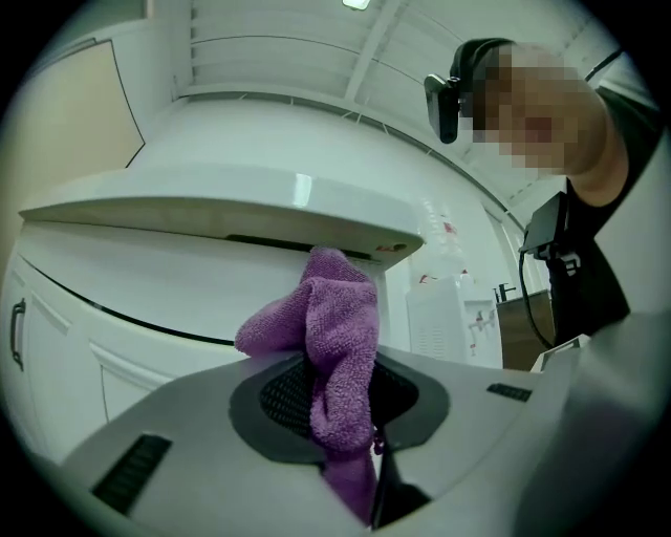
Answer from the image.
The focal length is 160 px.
| the spot at pixel x=409, y=269 camera range | 79.2 cm |
| proximity winner the spot at pixel x=435, y=170 vs the spot at pixel x=395, y=373 | The spot at pixel x=395, y=373 |
| distance between the spot at pixel x=435, y=170 and the spot at pixel x=395, y=373 | 230.8 cm |
| depth reading for the spot at pixel x=371, y=181 | 104.7 cm |
| the spot at pixel x=330, y=189 z distance from camera | 12.9 cm |
| less depth (the spot at pixel x=481, y=220 vs the spot at pixel x=435, y=298) | The spot at pixel x=435, y=298 |
